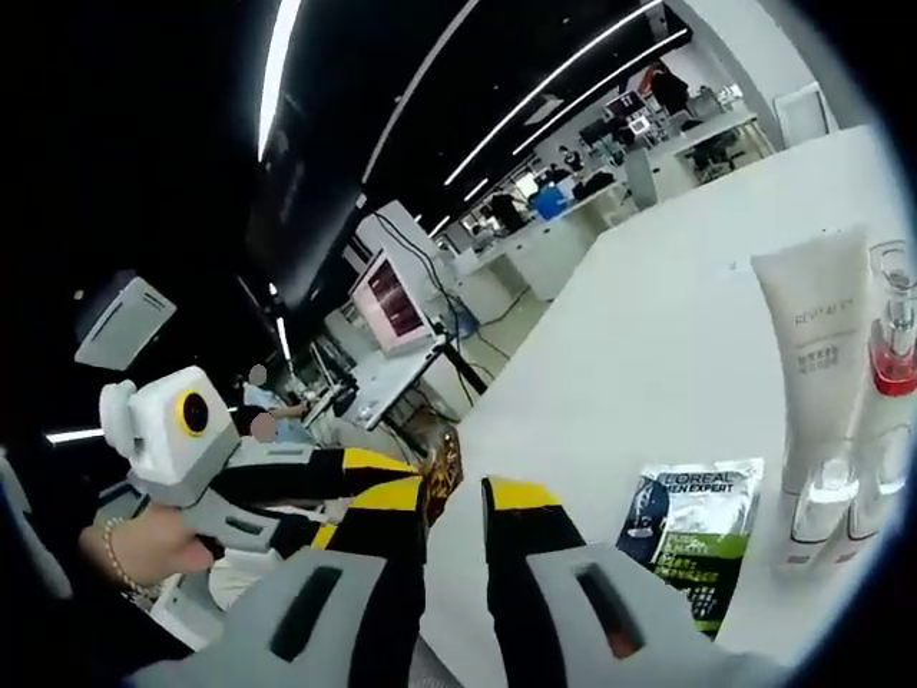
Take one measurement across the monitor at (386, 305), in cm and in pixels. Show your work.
Physical size: about 22.4 cm
Edges: (365, 272), (411, 345)
Size in the image = sqrt((411 - 365)^2 + (345 - 272)^2) = 86 px
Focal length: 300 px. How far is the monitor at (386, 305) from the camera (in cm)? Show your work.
Depth = focal length * physical size / size in the image = 300 * 22.4 / 86 = 78.1 cm
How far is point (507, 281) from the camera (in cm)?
378.9
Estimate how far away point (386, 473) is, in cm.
16.5
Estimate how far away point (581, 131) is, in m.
3.86
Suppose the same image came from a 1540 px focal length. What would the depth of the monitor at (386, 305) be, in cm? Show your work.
Depth = focal length * physical size / size in the image = 1540 * 22.4 / 86 = 401.1 cm
